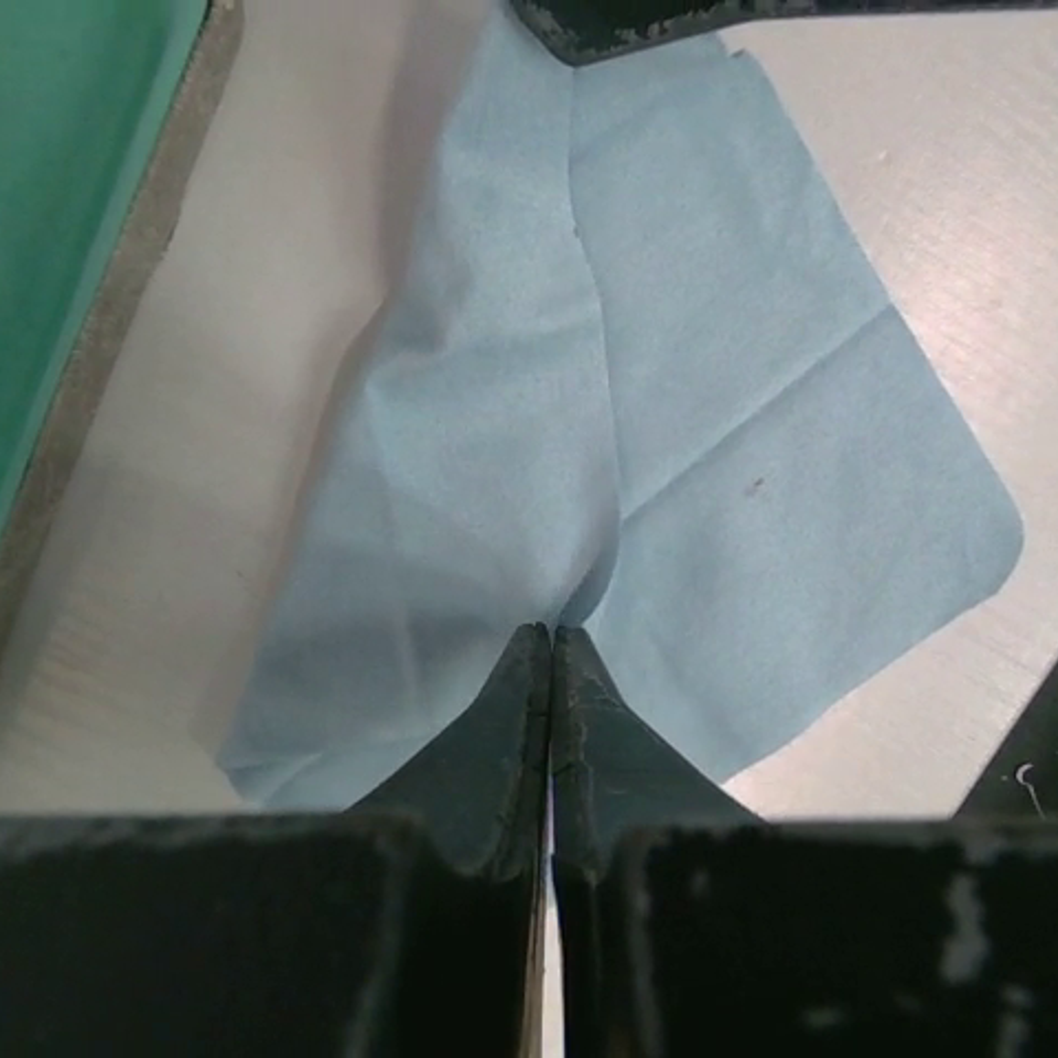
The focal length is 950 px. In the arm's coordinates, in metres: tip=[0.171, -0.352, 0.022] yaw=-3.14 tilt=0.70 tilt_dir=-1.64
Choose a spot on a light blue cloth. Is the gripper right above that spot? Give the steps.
Light blue cloth: at (651, 457)
Where the gripper would land: (548, 627)
Error right in the picture ≈ 0.017 m
Error up in the picture ≈ 0.029 m
Picture right, in the arm's axes = (cos(yaw), sin(yaw)) = (cos(-3.14), sin(-3.14)) = (-1.000, -0.002)
Picture up, in the arm's axes = (-sin(yaw), cos(yaw)) = (0.002, -1.000)
Move = error right × picture right + error up × picture up = 0.017 × (-1.000, -0.002) + 0.029 × (0.002, -1.000) = (-0.017, -0.029) m
Target = tip + move = (0.171, -0.352) + (-0.017, -0.029) = (0.154, -0.381) m
Length of the move = √((-0.017)² + (-0.029)²) = 0.034 m
Lined up (within 0.02 m)? 0.034 ≥ 0.02, so no
